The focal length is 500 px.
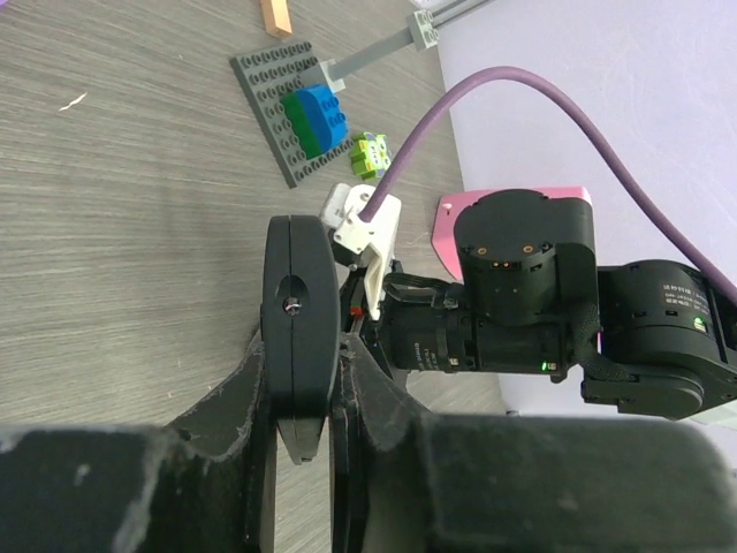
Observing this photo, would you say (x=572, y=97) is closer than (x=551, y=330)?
No

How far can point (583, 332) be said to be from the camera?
0.914 ft

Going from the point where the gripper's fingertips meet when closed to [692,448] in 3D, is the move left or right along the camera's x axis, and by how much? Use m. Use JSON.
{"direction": "right", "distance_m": 0.040}

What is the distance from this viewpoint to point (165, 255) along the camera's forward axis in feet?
1.128

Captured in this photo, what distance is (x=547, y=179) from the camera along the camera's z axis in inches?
33.26

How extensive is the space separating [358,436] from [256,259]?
367 millimetres

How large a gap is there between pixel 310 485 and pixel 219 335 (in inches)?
6.26

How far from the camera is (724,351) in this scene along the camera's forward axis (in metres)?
0.271

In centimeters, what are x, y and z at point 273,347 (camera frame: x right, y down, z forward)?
(-1.7, 1.3, 8.9)

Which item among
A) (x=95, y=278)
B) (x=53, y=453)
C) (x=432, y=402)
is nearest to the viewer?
(x=53, y=453)

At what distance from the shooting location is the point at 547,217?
0.265 meters

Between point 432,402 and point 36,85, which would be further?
point 432,402

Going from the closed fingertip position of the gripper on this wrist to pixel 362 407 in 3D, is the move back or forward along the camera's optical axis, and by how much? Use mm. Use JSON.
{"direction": "back", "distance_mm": 62}

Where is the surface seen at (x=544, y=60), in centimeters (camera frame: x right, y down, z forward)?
(28.6, -35.5, 84.3)

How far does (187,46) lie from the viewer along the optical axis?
0.397 metres

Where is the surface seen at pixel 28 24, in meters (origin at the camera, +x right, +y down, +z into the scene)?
(-0.212, -0.157, 0.288)

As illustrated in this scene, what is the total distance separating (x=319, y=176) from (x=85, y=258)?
274 millimetres

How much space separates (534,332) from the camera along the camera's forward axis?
11.75 inches

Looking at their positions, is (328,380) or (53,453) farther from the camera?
(328,380)

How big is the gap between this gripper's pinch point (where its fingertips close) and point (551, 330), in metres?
0.190

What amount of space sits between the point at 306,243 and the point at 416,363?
25.1cm

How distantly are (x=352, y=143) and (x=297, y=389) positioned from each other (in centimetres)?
51.0

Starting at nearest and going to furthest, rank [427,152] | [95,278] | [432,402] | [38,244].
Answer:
[38,244], [95,278], [432,402], [427,152]

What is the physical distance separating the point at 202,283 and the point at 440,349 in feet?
0.597

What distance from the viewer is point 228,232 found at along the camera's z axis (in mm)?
399

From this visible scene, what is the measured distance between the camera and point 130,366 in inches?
12.08

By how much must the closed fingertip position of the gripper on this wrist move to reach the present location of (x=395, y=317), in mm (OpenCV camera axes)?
(34, 8, 182)
